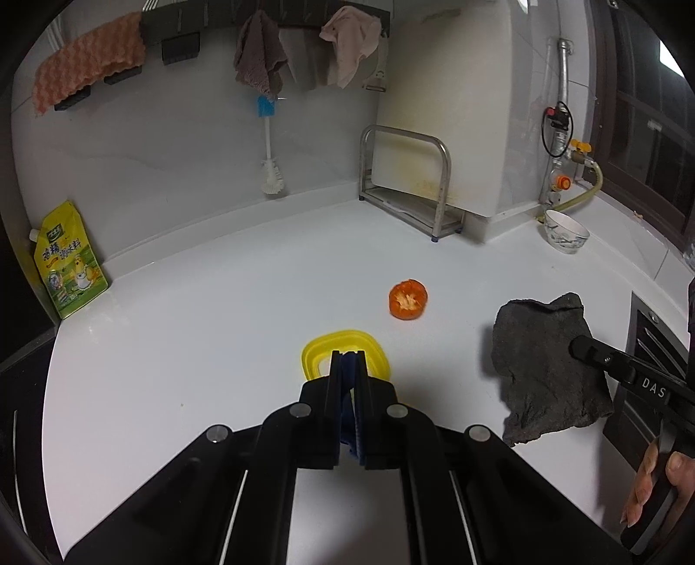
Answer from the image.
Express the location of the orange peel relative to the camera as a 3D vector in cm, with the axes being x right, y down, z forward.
(6.4, 0.9, 28.0)

